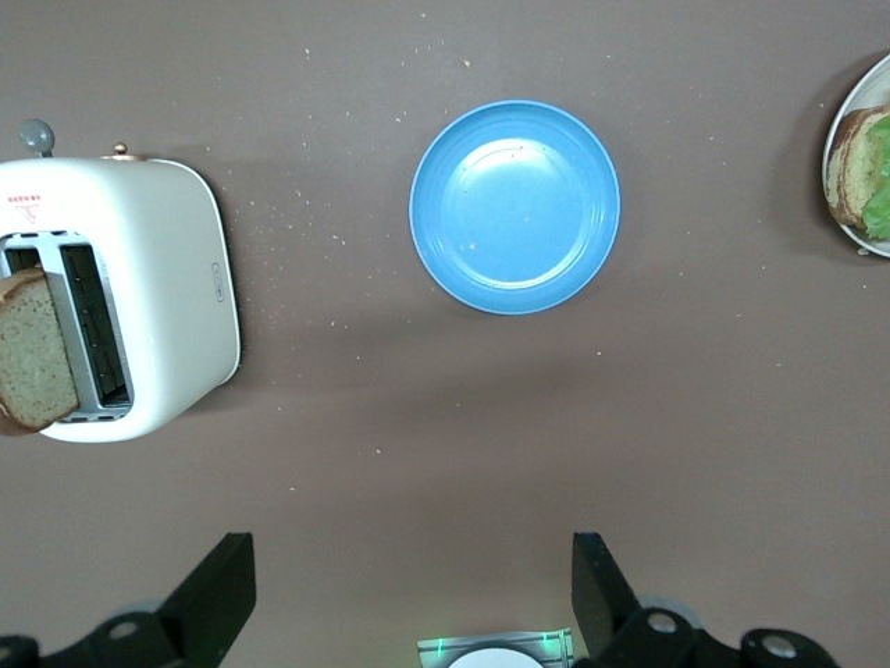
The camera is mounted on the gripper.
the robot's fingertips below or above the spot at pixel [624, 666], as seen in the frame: Above.
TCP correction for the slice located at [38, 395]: Left: 28.8 centimeters, up: 0.2 centimeters.
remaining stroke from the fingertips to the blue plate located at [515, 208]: 37.7 centimeters.
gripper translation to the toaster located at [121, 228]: Left: 23.0 centimeters, up: 12.3 centimeters, forward: 23.9 centimeters.
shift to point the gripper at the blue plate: Right: 7.4 centimeters, up: 15.8 centimeters.
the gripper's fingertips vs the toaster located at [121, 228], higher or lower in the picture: Lower.
